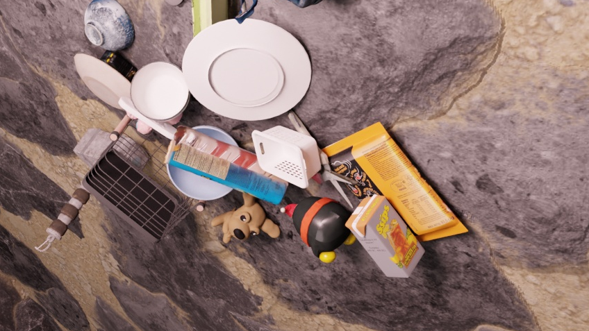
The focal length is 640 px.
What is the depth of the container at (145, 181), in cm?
134.0
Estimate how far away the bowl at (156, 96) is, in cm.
122.6
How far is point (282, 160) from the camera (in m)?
1.07
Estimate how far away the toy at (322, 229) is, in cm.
116.4
